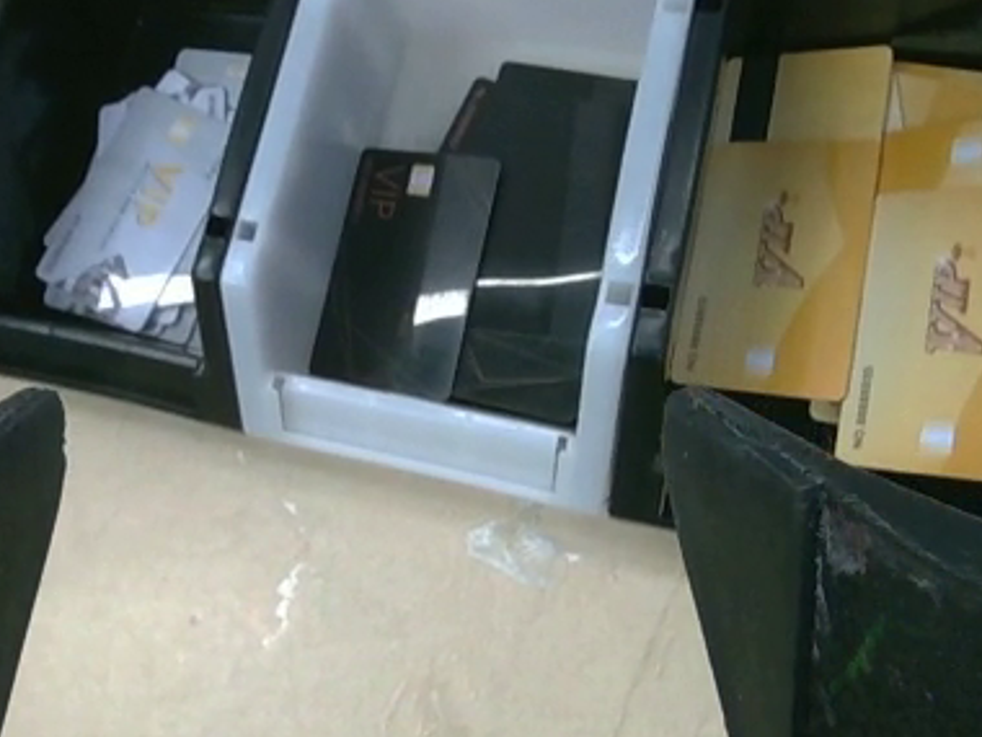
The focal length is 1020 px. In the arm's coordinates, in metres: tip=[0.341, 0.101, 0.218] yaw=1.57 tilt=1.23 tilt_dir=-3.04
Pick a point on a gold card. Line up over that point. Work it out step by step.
Gold card: pixel (962, 293)
Spot straight below the gripper: (536, 538)
Offset right in the image ≈ 0.129 m
Offset up in the image ≈ 0.060 m
Image right, in the arm's axes = (cos(yaw), sin(yaw)) = (cos(1.57), sin(1.57)) = (0.001, 1.000)
Image up, in the arm's axes = (-sin(yaw), cos(yaw)) = (-1.000, 0.001)
Move = offset right · image right + offset up · image up = 0.129 · (0.001, 1.000) + 0.060 · (-1.000, 0.001) = (-0.060, 0.129) m
Goal = tip + move = (0.341, 0.101) + (-0.060, 0.129) = (0.281, 0.230) m
Length of the move = √((-0.060)² + 0.129²) = 0.142 m
Lined up before moving (within 0.02 m)? 0.142 ≥ 0.02, so no
